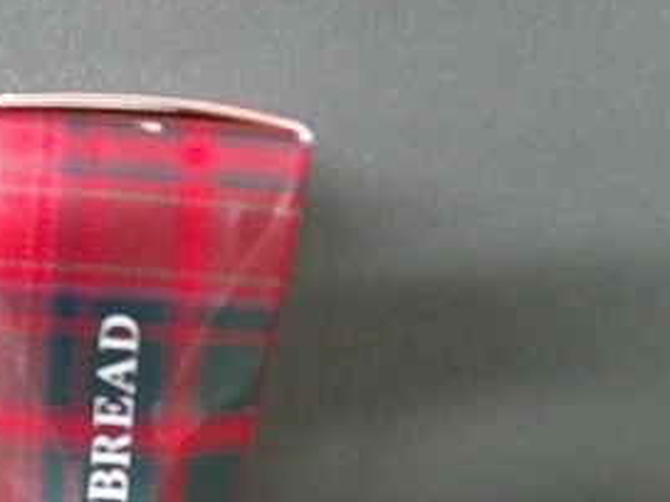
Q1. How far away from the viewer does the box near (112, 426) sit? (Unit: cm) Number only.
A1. 10.3

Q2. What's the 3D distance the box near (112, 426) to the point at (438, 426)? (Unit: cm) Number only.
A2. 11.0

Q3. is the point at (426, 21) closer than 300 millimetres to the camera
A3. Yes

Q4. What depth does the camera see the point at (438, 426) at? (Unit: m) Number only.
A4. 0.202

